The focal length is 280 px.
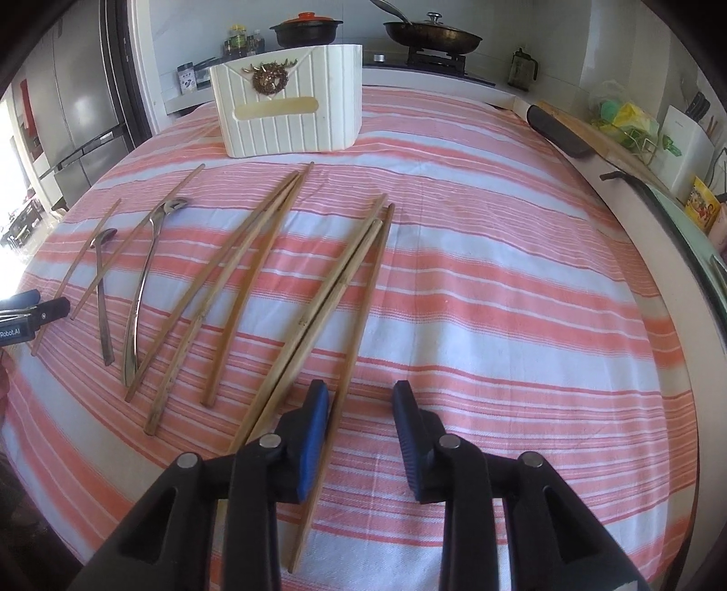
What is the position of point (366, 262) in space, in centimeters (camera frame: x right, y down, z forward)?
(0.5, -3.2, 17.1)

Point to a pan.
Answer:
[432,33]

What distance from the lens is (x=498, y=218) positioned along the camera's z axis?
20.3 centimetres

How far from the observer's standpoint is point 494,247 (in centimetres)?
18.2

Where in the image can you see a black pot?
[306,30]

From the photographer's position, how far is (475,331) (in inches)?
5.62

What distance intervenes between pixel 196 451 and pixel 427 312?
5.49 inches

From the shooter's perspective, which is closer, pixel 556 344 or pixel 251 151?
pixel 556 344

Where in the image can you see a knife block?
(685,145)

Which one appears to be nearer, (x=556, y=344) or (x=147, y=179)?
(x=556, y=344)

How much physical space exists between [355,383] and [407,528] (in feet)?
0.234

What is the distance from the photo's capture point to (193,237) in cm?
18.9

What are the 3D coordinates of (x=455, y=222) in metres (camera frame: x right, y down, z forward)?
(0.074, -0.071, 0.197)

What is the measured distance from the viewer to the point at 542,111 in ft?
1.158

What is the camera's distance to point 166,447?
102 millimetres

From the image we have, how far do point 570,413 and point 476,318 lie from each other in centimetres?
7.9

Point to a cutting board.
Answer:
(586,132)

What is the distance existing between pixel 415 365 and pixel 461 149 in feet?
0.946

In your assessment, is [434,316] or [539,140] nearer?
[434,316]

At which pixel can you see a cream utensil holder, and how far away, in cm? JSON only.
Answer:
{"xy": [291, 105], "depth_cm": 22.0}

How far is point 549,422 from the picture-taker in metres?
0.112

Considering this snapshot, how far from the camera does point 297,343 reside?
0.139 meters
